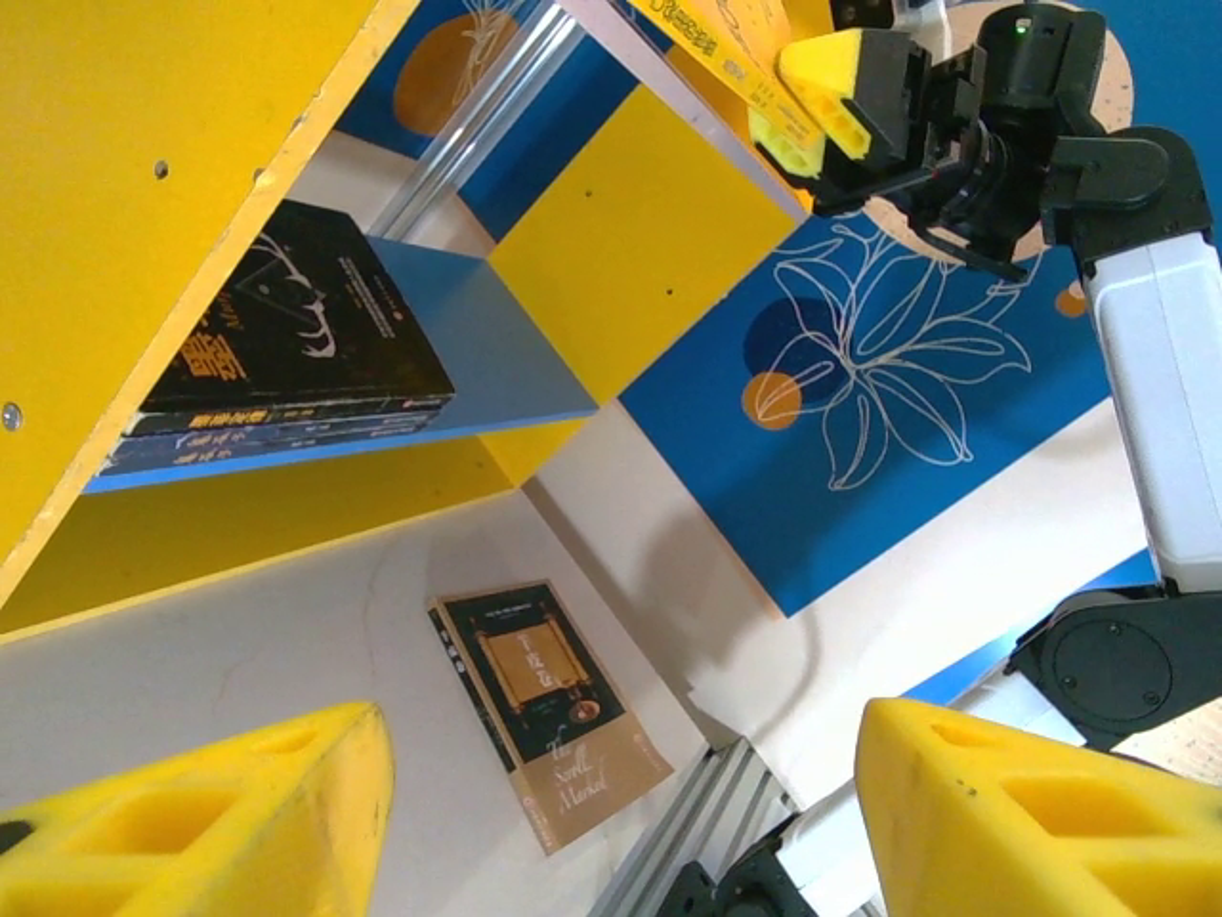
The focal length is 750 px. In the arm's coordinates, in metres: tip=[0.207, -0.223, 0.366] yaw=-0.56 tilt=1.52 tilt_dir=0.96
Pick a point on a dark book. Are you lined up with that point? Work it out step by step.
Dark book: pixel (308, 335)
Going straight down, the gripper lands: below the picture
Offset right in the picture ≈ -0.079 m
Offset up in the picture ≈ 0.313 m
Picture right, in the arm's axes = (cos(yaw), sin(yaw)) = (cos(-0.56), sin(-0.56)) = (0.847, -0.531)
Picture up, in the arm's axes = (-sin(yaw), cos(yaw)) = (0.531, 0.847)
Move = offset right * picture right + offset up * picture up = -0.079 * (0.847, -0.531) + 0.313 * (0.531, 0.847) = (0.099, 0.307) m
New position = tip + move = (0.207, -0.223) + (0.099, 0.307) = (0.306, 0.084) m
Distance to move = sqrt(0.099^2 + 0.307^2) = 0.323 m
Lined up (within 0.02 m)? 0.323 >= 0.02, so no
